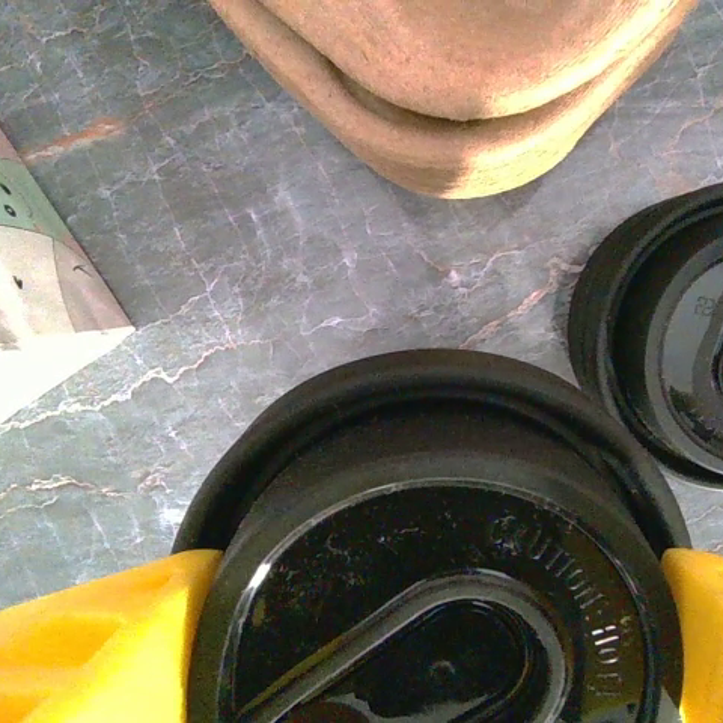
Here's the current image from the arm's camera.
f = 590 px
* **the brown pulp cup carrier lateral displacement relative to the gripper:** 2 mm to the right
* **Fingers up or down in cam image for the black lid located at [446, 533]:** up
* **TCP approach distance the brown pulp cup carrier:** 41 mm
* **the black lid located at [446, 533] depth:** 80 mm
